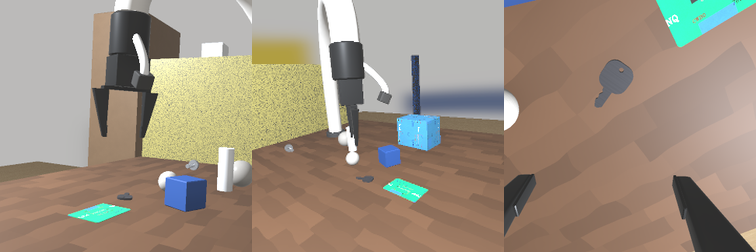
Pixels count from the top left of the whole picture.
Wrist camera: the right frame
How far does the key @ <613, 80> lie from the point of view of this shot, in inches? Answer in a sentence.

Looking through the camera, the key @ <613, 80> is about 7.3 in away.

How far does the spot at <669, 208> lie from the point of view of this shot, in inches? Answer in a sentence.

Looking through the camera, the spot at <669, 208> is about 10.4 in away.

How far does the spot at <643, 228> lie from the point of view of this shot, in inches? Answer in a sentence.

Looking through the camera, the spot at <643, 228> is about 11.0 in away.

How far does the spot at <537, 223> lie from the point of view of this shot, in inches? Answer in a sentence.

Looking through the camera, the spot at <537, 223> is about 10.7 in away.

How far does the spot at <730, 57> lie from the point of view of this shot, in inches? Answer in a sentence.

Looking through the camera, the spot at <730, 57> is about 7.3 in away.

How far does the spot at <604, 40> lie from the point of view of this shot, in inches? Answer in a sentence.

Looking through the camera, the spot at <604, 40> is about 6.9 in away.

